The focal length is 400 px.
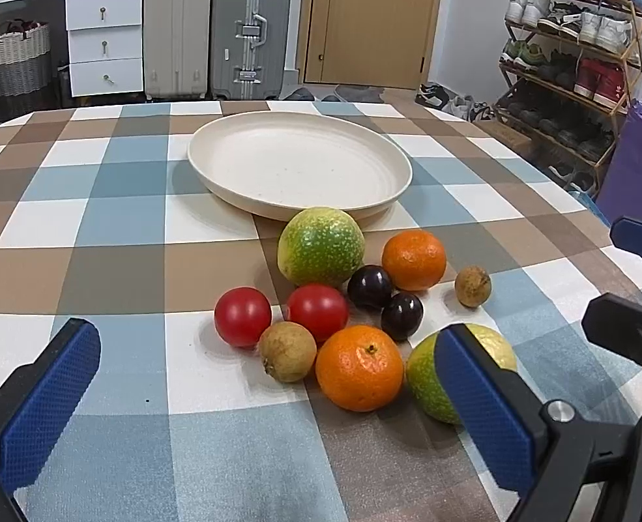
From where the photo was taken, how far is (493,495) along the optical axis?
0.168m

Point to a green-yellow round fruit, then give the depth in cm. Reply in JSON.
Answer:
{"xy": [319, 246], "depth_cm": 24.1}

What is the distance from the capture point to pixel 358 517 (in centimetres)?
15.8

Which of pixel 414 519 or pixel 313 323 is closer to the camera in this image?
pixel 414 519

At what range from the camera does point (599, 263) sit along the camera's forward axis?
1.135ft

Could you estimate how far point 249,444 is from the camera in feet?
0.590

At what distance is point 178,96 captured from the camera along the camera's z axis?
1.746 m

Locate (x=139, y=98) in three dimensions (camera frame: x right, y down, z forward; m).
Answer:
(-0.899, -0.807, 1.740)

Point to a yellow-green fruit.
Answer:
(427, 378)

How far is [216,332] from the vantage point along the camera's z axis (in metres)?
0.231

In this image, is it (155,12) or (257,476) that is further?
(155,12)

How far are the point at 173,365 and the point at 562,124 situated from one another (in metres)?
1.953

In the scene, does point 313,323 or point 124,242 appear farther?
point 124,242

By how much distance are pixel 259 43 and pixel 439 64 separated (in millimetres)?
1526

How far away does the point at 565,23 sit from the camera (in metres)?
1.281

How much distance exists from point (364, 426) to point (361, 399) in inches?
0.86

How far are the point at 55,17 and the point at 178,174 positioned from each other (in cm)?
191.0

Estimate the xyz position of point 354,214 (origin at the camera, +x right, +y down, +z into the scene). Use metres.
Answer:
(0.026, -0.036, 0.314)

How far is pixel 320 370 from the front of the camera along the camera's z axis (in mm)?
198
